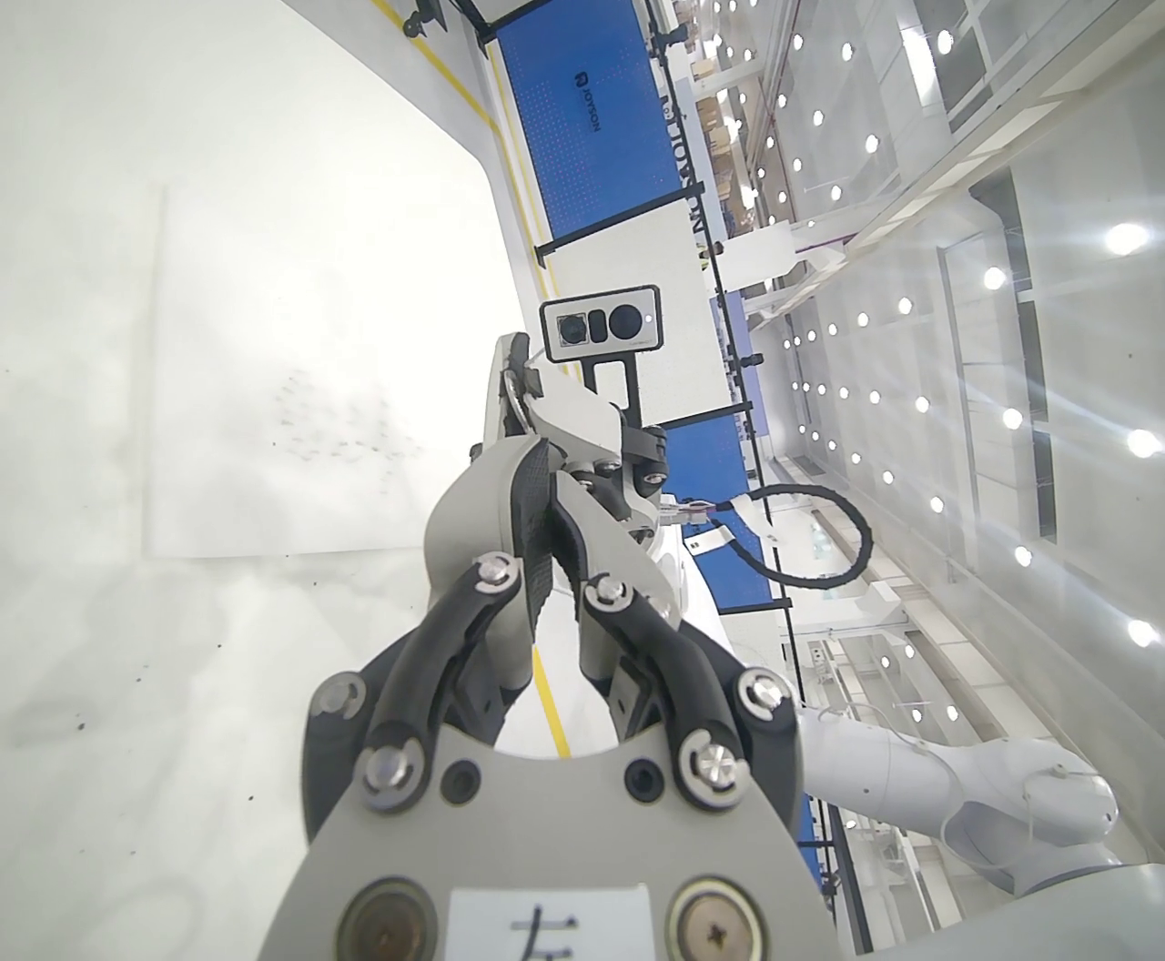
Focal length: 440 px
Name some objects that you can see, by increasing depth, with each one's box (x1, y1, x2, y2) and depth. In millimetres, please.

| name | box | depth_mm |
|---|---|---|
| white barrier panel | [447, 0, 529, 23] | 2655 |
| blue barrier panel | [499, 0, 682, 238] | 2735 |
| white barrier panel | [549, 201, 732, 423] | 2952 |
| blue barrier panel | [664, 415, 773, 609] | 3053 |
| white barrier panel | [705, 221, 797, 292] | 4230 |

